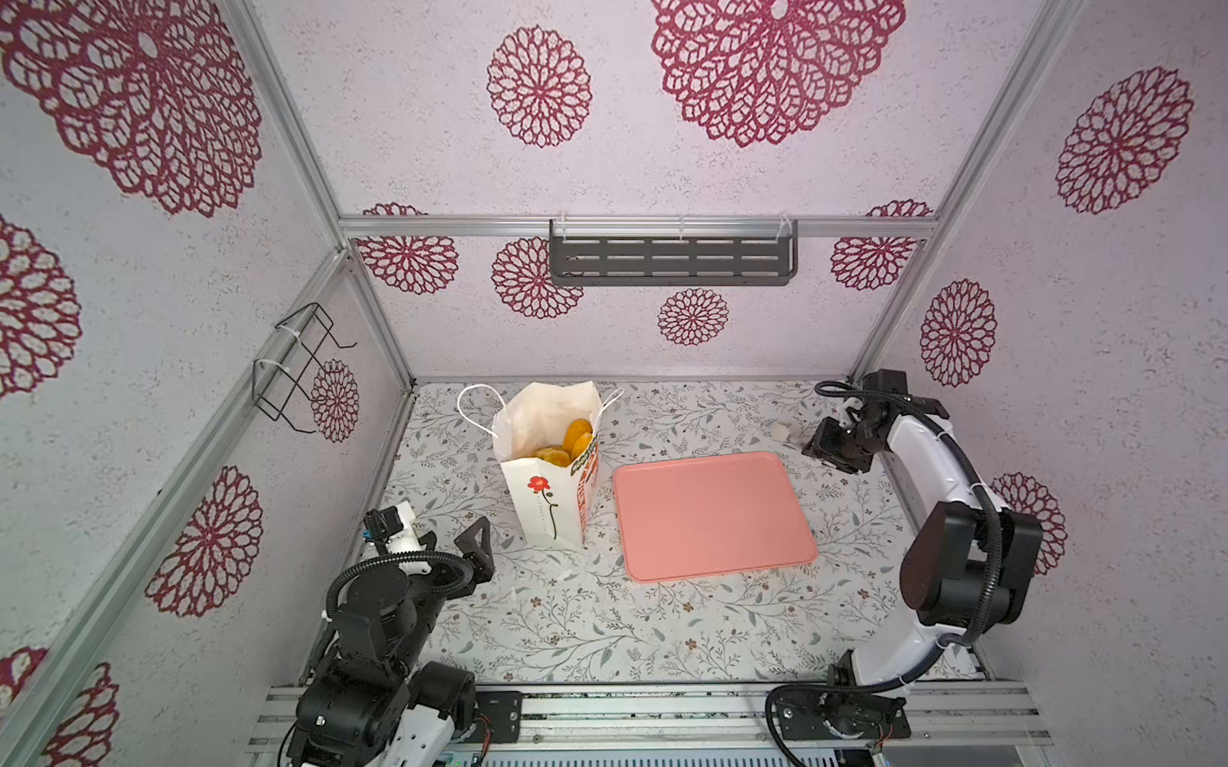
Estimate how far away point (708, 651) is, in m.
0.825
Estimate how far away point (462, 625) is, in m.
0.856
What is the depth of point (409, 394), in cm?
125.8
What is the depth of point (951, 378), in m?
0.958
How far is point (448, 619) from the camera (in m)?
0.859
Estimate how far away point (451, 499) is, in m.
1.023
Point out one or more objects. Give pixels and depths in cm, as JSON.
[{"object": "yellow croissant fake bread", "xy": [577, 427], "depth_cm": 95.3}, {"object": "white floral paper bag", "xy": [552, 502], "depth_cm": 83.6}, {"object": "pink plastic tray", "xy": [696, 507], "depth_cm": 99.6}, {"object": "aluminium base rail", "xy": [729, 717], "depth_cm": 77.2}]
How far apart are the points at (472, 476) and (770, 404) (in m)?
0.734
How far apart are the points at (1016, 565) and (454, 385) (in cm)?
114.3
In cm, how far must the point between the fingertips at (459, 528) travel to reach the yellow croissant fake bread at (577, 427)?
34.4
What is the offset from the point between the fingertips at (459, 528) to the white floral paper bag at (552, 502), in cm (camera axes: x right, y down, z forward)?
11.1, -1.0, 16.1
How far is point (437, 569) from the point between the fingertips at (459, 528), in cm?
10.6
